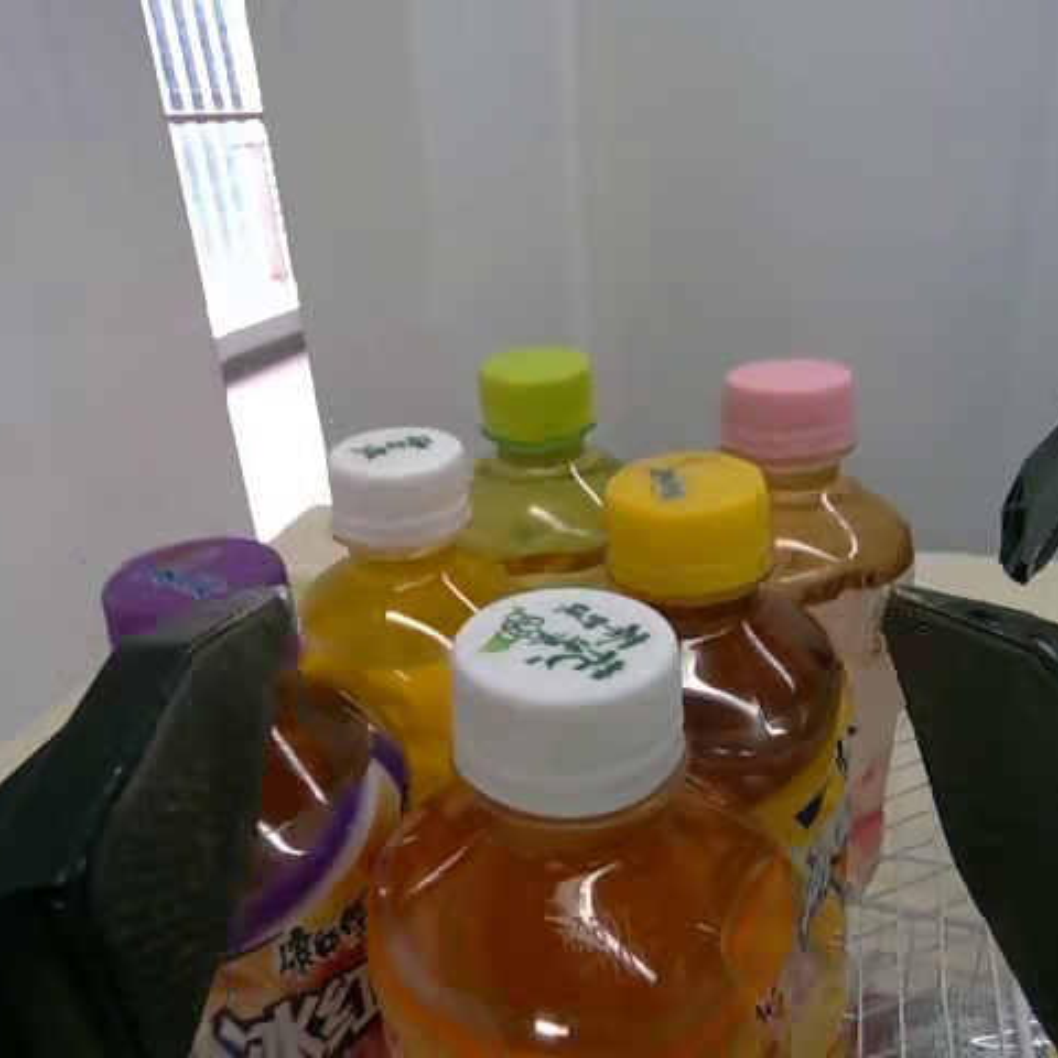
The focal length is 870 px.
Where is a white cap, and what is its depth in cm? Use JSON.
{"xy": [569, 710], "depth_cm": 9.5}
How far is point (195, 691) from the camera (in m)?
0.072
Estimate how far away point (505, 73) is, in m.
0.826
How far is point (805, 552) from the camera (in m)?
0.203
